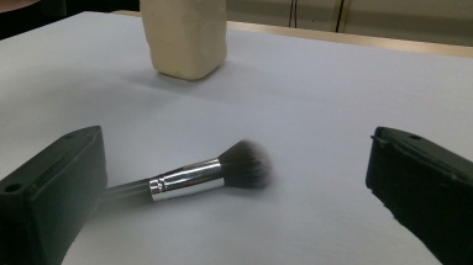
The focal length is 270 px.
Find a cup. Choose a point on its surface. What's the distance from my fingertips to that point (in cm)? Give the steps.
Where the fingertips would meet: at (232, 132), depth ≈ 11.2 cm
Cup: at (183, 3), depth ≈ 26.9 cm
Forward = object depth - fingertip depth = 26.9 - 11.2 = 15.7 cm
Right of the fingertips ≈ -3.6 cm
Down from the fingertips ≈ -12.1 cm
Total distance = √(forward² + right² + down²) = √(15.7² + (-3.6)² + (-12.1)²) = 20.1 cm
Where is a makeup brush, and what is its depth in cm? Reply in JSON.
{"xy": [238, 169], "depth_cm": 18.9}
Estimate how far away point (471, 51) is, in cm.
37.5
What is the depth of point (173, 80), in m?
0.336
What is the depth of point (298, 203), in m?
0.180
